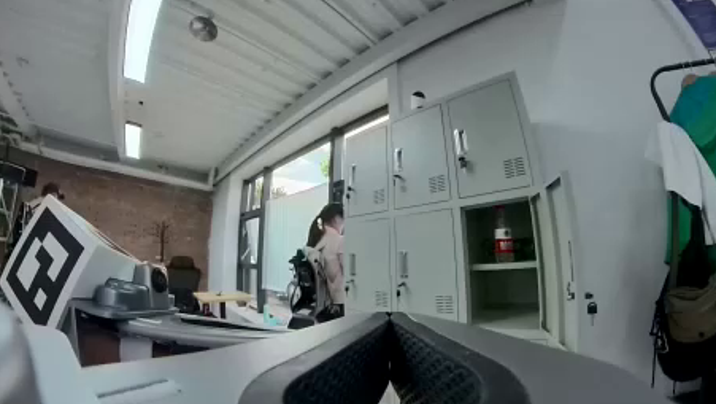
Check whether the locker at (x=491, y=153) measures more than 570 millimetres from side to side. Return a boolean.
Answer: false
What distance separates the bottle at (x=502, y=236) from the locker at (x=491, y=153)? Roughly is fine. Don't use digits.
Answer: three hundred millimetres
